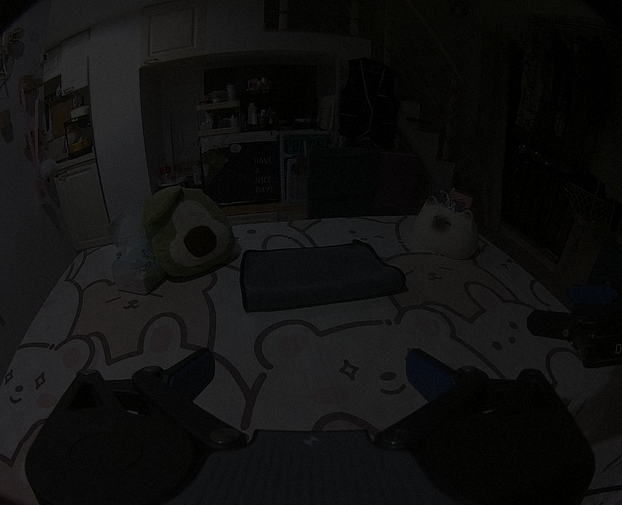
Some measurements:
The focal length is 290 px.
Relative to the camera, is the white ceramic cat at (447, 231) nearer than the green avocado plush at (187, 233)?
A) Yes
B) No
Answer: B) No
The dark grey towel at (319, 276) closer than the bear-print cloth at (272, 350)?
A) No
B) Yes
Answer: A) No
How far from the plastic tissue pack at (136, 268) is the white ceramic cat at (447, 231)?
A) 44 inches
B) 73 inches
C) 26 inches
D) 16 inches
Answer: C) 26 inches
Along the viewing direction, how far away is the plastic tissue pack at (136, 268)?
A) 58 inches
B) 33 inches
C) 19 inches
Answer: C) 19 inches
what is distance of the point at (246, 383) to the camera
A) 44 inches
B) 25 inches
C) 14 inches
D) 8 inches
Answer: C) 14 inches
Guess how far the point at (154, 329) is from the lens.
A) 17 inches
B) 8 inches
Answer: A) 17 inches
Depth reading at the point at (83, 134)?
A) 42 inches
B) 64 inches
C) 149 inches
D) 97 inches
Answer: B) 64 inches
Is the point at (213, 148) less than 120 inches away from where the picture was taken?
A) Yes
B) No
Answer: A) Yes
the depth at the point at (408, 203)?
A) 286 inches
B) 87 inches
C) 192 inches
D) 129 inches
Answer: B) 87 inches
